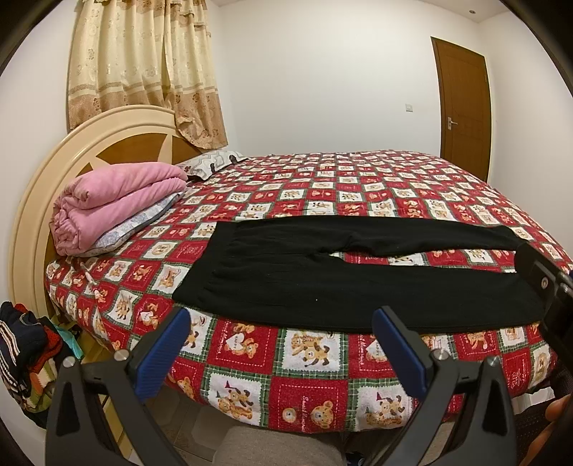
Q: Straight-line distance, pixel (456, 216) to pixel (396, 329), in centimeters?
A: approximately 61.9cm
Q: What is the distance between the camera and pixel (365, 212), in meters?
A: approximately 0.570m
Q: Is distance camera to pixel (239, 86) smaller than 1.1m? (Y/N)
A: N
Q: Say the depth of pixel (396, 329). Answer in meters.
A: approximately 0.084m
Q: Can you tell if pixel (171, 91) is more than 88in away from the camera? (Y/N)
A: N
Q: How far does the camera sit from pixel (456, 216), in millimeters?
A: approximately 482mm
